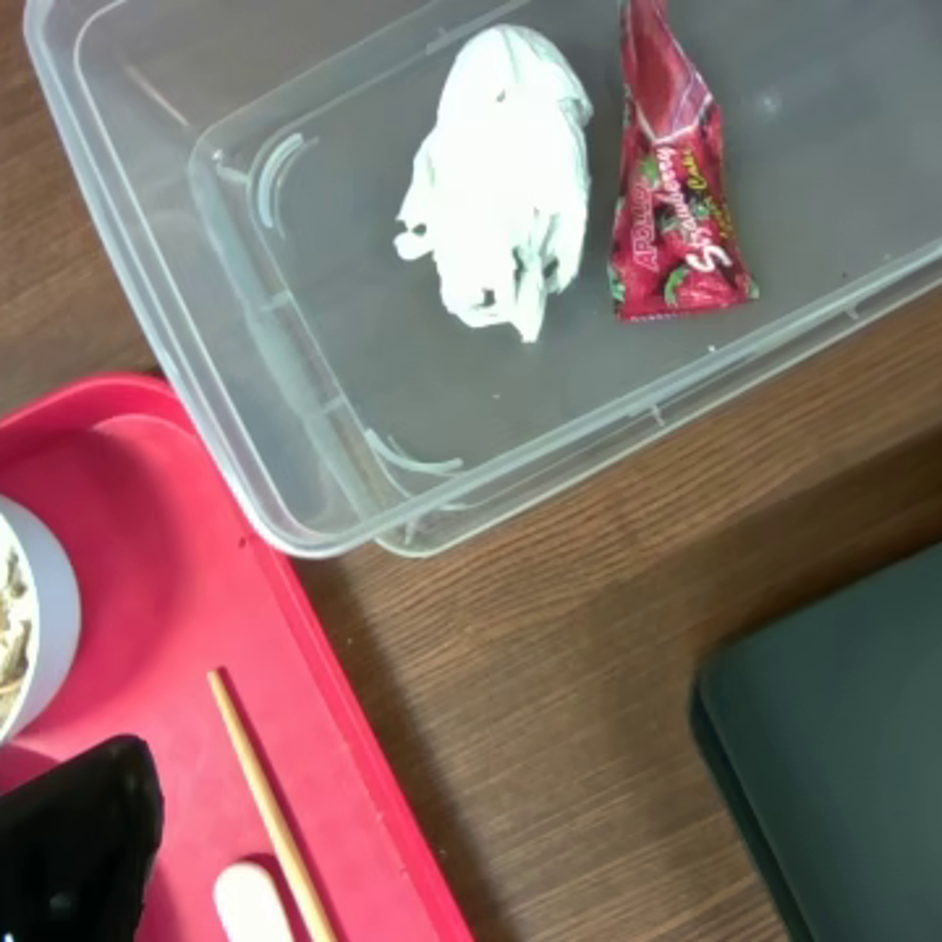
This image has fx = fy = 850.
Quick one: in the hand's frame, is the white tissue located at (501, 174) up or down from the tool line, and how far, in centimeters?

up: 4.1 centimeters

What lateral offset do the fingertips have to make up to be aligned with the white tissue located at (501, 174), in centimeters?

left: 2.4 centimeters

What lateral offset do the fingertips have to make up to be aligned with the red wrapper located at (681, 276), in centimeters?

right: 4.1 centimeters

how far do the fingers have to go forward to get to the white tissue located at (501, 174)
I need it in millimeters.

246 millimeters

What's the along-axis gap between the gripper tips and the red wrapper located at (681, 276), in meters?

0.240 meters

